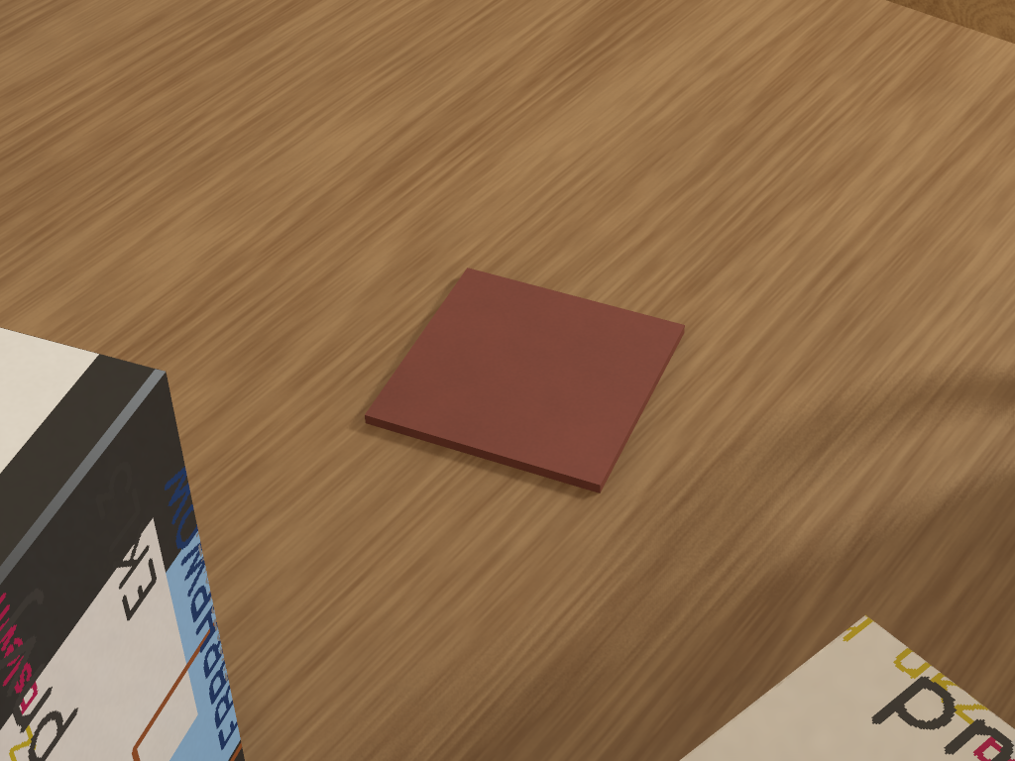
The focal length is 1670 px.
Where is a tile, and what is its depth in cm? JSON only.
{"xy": [528, 379], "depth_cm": 38.3}
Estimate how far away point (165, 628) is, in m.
0.206
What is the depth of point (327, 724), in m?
0.317
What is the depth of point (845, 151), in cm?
45.2
